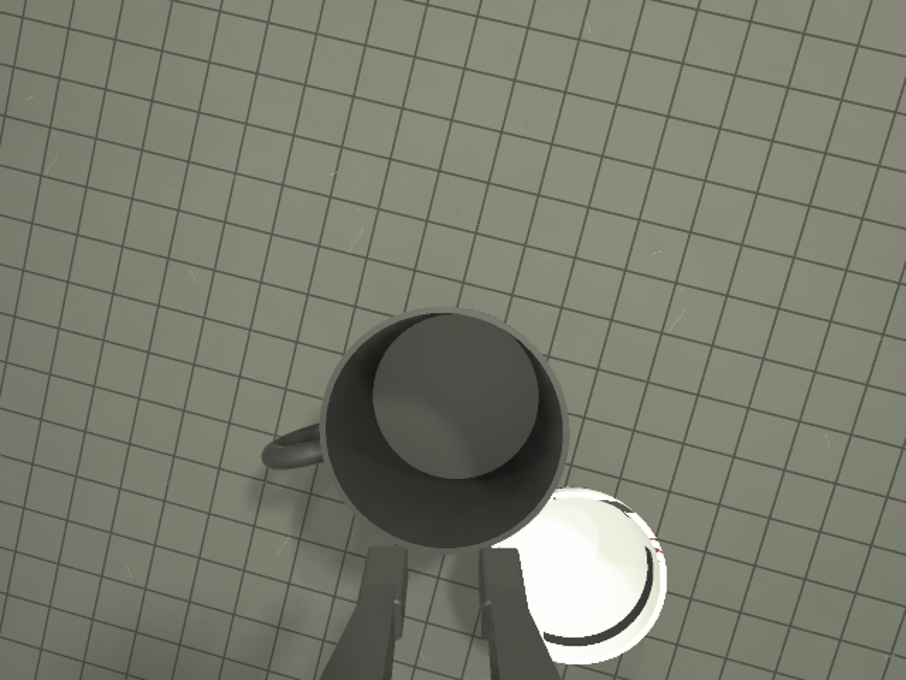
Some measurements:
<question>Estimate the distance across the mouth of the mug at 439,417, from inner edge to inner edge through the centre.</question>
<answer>around 9.2 cm</answer>
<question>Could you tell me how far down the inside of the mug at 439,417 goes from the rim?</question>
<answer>around 7.9 cm</answer>
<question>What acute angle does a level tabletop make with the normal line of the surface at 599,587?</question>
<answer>around 35 degrees</answer>
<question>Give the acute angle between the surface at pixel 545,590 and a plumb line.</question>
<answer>around 36 degrees</answer>
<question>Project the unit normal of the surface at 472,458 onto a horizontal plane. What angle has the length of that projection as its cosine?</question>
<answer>around 90 degrees</answer>
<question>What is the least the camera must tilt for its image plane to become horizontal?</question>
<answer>around 5 degrees</answer>
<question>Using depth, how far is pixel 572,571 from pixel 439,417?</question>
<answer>around 10.9 cm</answer>
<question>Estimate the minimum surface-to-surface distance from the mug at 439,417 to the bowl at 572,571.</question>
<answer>around 0.7 cm</answer>
